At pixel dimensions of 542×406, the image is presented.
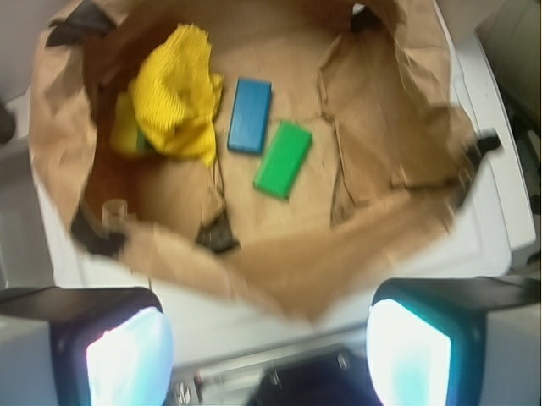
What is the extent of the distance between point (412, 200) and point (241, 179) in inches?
5.22

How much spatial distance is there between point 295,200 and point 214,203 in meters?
0.068

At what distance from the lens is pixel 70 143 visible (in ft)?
0.468

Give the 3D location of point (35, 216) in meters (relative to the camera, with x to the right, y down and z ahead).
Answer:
(-0.253, 0.010, 0.302)

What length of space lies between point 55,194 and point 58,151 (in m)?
0.025

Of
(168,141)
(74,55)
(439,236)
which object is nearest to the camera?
(439,236)

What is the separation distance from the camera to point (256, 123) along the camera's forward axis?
229 mm

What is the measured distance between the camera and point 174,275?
0.123 meters

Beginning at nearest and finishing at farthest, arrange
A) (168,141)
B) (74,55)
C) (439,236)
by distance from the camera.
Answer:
(439,236), (74,55), (168,141)

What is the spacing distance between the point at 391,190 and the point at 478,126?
10.8 centimetres

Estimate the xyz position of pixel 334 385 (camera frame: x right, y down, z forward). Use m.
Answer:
(0.060, 0.140, 0.211)

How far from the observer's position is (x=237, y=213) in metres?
0.239

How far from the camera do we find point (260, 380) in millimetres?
221

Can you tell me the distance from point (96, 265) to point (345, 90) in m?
0.266

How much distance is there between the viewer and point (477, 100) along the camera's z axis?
0.785 ft

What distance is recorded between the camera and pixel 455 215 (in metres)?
0.116

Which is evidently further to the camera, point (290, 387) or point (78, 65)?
point (290, 387)

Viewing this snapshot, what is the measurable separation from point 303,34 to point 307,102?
6.3 centimetres

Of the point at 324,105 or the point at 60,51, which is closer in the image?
the point at 60,51

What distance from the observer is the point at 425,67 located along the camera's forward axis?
143 millimetres

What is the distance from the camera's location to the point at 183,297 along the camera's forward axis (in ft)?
0.780

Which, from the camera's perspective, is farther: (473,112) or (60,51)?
(473,112)

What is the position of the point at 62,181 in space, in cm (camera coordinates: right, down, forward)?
(-9.4, -1.2, 12.9)
